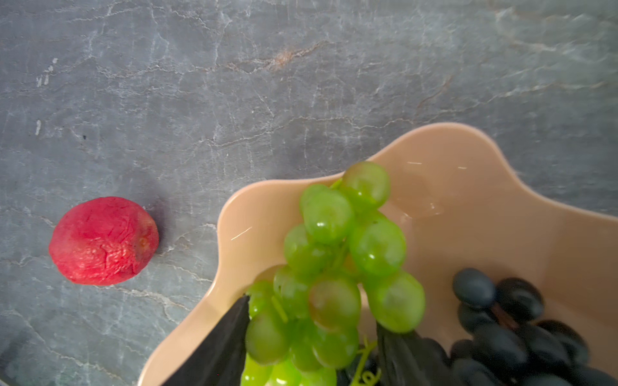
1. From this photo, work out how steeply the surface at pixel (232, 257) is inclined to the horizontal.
40°.
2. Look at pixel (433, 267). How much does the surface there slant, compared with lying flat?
27°.
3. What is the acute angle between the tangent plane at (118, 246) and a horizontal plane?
54°.
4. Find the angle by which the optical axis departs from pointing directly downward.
12°.
